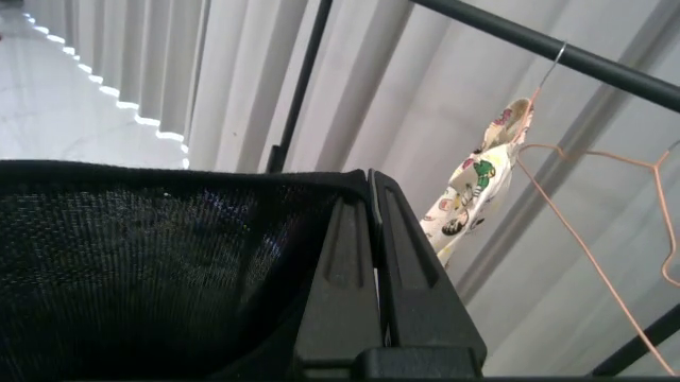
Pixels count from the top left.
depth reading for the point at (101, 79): 199.4 centimeters
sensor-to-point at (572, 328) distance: 82.1 centimeters
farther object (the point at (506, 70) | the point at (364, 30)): the point at (364, 30)
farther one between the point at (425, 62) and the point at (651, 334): the point at (425, 62)
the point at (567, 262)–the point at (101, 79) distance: 241.3 centimeters
